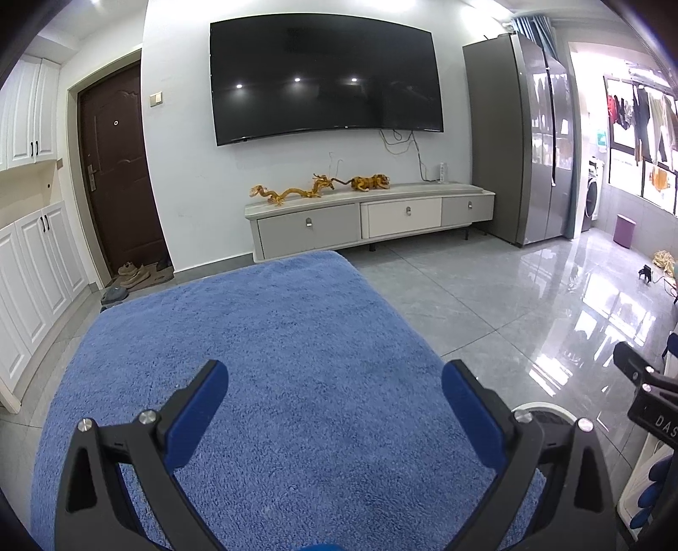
1. Compared with point x=501, y=184, is the blue fluffy towel at x=271, y=339 closer to the camera?
yes
2. how far away is point x=410, y=71 from the camera in this shot
about 1293 mm
3. Is point x=276, y=279 farther from the camera than point x=198, y=243?
no
